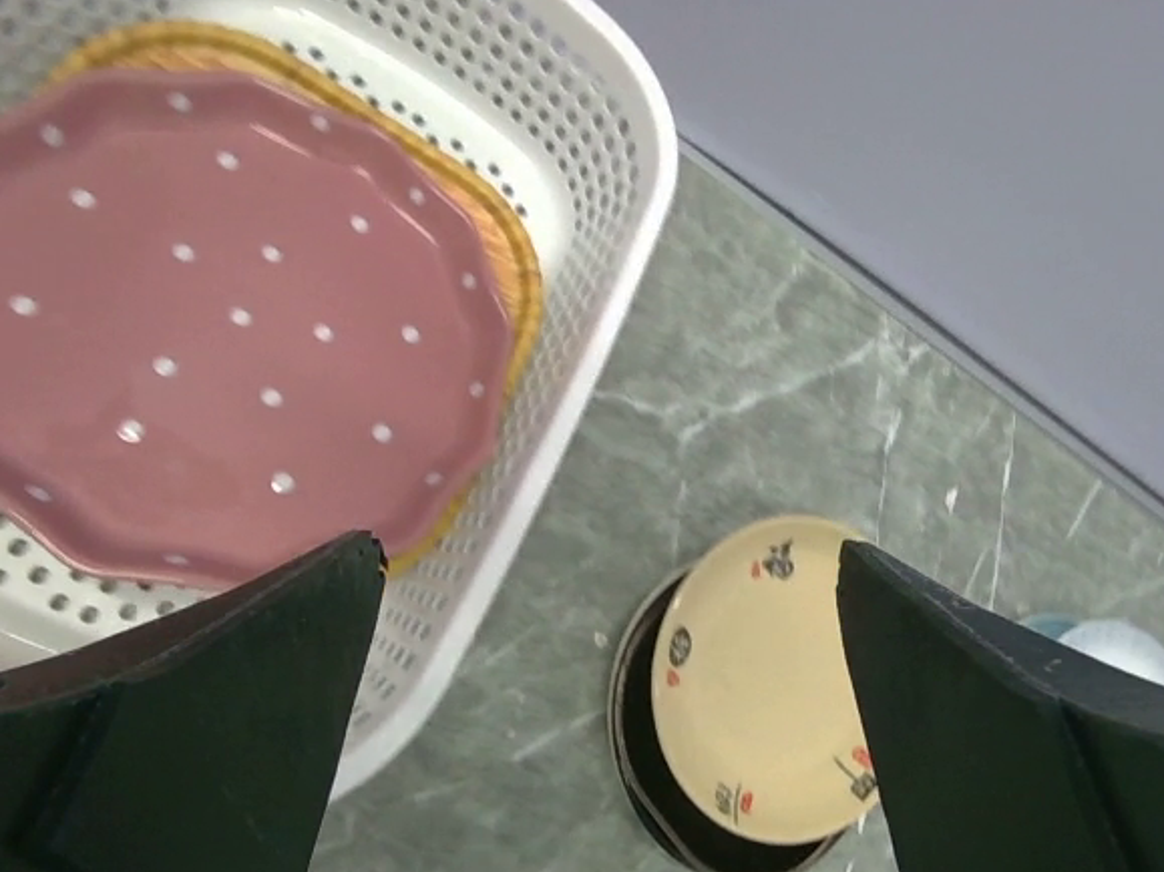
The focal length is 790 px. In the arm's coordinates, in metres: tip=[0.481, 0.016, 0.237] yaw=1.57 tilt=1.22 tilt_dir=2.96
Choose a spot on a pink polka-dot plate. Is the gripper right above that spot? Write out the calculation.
Pink polka-dot plate: at (256, 336)
Going straight down, the gripper lands at: (440, 617)
Error right in the picture ≈ -0.071 m
Error up in the picture ≈ 0.101 m
Picture right, in the arm's axes = (cos(yaw), sin(yaw)) = (cos(1.57), sin(1.57)) = (0.001, 1.000)
Picture up, in the arm's axes = (-sin(yaw), cos(yaw)) = (-1.000, 0.001)
Move = error right · picture right + error up · picture up = -0.071 · (0.001, 1.000) + 0.101 · (-1.000, 0.001) = (-0.101, -0.071) m
Goal = tip + move = (0.481, 0.016) + (-0.101, -0.071) = (0.380, -0.055) m
Distance to move = √((-0.101)² + (-0.071)²) = 0.123 m
Lined up (within 0.02 m)? 0.123 ≥ 0.02, so no
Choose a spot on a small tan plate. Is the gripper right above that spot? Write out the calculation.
Small tan plate: at (752, 692)
Going straight down, the gripper lands at: (440, 617)
Error right in the picture ≈ 0.166 m
Error up in the picture ≈ -0.021 m
Picture right, in the arm's axes = (cos(yaw), sin(yaw)) = (cos(1.57), sin(1.57)) = (0.001, 1.000)
Picture up, in the arm's axes = (-sin(yaw), cos(yaw)) = (-1.000, 0.001)
Move = error right · picture right + error up · picture up = 0.166 · (0.001, 1.000) + (-0.021) · (-1.000, 0.001) = (0.021, 0.166) m
Goal = tip + move = (0.481, 0.016) + (0.021, 0.166) = (0.502, 0.182) m
Distance to move = √(0.021² + 0.166²) = 0.167 m
Lined up (within 0.02 m)? 0.167 ≥ 0.02, so no
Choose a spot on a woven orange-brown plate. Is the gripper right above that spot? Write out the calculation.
Woven orange-brown plate: at (167, 45)
Going straight down, the gripper lands at: (440, 617)
Error right in the picture ≈ -0.119 m
Error up in the picture ≈ 0.213 m
Picture right, in the arm's axes = (cos(yaw), sin(yaw)) = (cos(1.57), sin(1.57)) = (0.001, 1.000)
Picture up, in the arm's axes = (-sin(yaw), cos(yaw)) = (-1.000, 0.001)
Move = error right · picture right + error up · picture up = -0.119 · (0.001, 1.000) + 0.213 · (-1.000, 0.001) = (-0.213, -0.119) m
Goal = tip + move = (0.481, 0.016) + (-0.213, -0.119) = (0.268, -0.103) m
Distance to move = √((-0.213)² + (-0.119)²) = 0.244 m
Lined up (within 0.02 m)? 0.244 ≥ 0.02, so no
